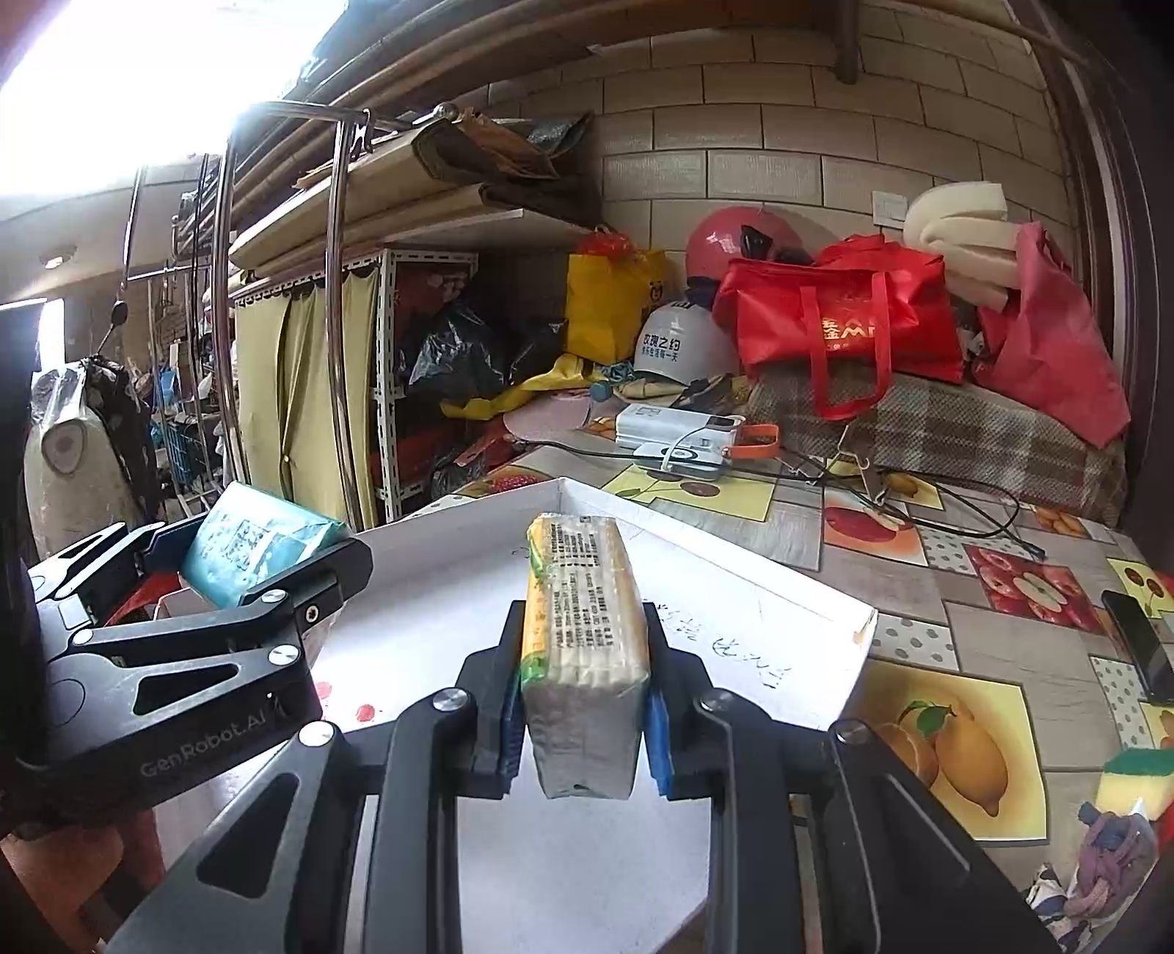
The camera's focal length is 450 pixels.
Measured across, the yellow tissue pack located at (582,616) comes to 0.03 m.
In the depth comparison of the teal pack located at (249,543) and the fruit-print tablecloth located at (954,661), the closer one is the teal pack.
In this image, the depth of the yellow tissue pack located at (582,616) is roughly 0.10 m.
The 3D distance between the teal pack located at (249,543) and the fruit-print tablecloth located at (954,661) comes to 0.37 m.
